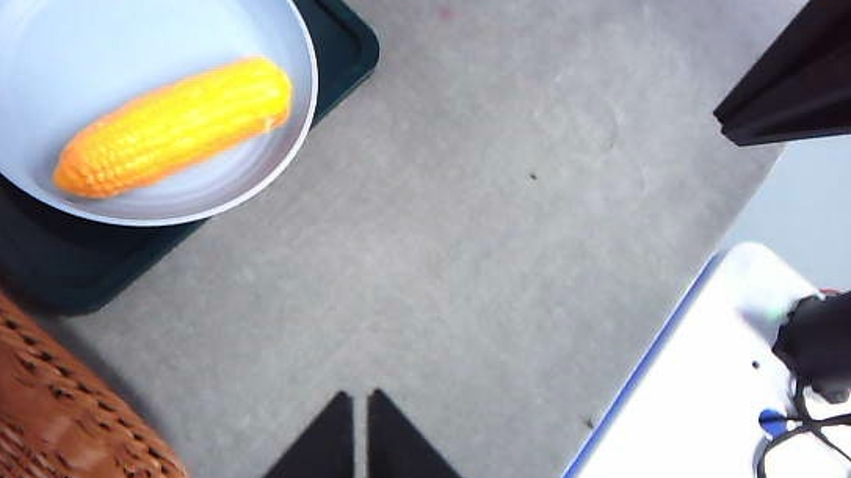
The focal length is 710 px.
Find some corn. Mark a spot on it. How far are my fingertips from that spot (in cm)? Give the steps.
Where the fingertips would meet: pixel (367, 410), depth ≈ 12.3 cm
Corn: pixel (173, 127), depth ≈ 39.6 cm
Forward = object depth − fingertip depth = 39.6 − 12.3 = 27.3 cm
Right of the fingertips ≈ -10.6 cm
Down from the fingertips ≈ -9.2 cm
Total distance = √(forward² + right² + down²) = √(27.3² + (-10.6)² + (-9.2)²) = 30.7 cm
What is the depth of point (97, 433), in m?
0.321
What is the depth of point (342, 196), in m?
0.453
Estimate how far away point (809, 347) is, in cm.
46.5
